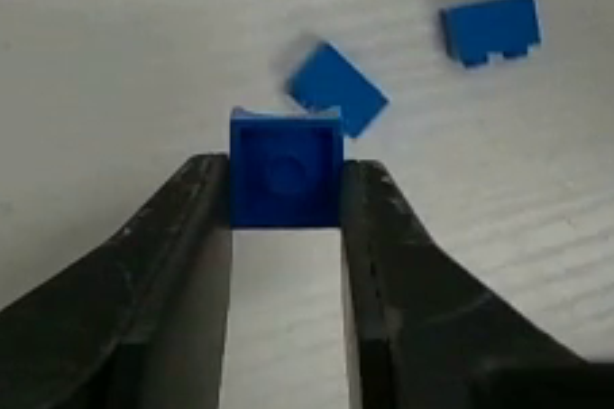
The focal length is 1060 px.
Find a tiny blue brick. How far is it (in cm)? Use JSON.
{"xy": [288, 161], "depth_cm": 14.6}
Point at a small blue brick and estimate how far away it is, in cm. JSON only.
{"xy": [328, 85], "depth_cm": 18.8}
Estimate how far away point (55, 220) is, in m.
0.187
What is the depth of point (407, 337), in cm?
8.4
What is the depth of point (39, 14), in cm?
18.4
